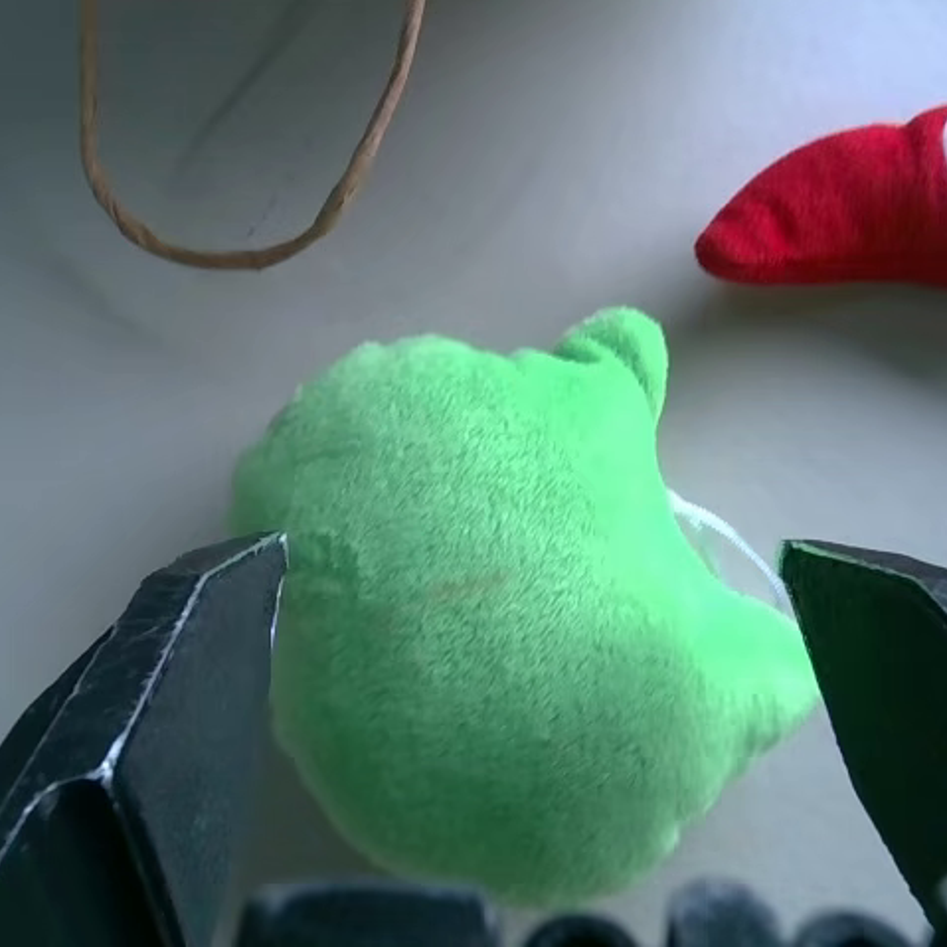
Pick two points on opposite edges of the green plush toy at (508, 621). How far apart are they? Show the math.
Real size ≈ 9.2 cm
Opposite edges: (382, 344), (628, 881)
Size in pixels = √((628 - 382)² + (881 - 344)²) = 591 px
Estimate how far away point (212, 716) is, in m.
0.07
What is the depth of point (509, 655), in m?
0.11
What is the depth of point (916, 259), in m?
0.18
